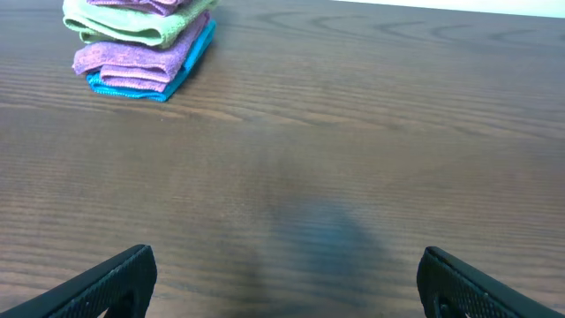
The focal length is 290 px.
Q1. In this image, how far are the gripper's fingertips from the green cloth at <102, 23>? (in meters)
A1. approx 0.310 meters

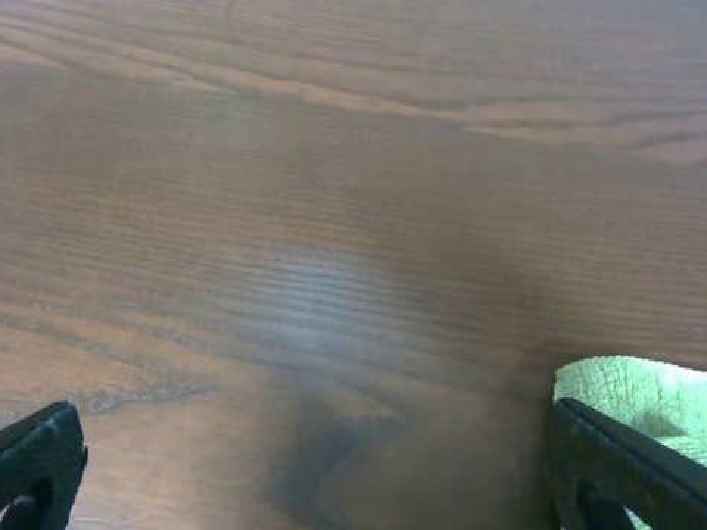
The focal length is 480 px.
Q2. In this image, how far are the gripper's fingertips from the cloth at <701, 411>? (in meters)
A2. approx 0.178 meters

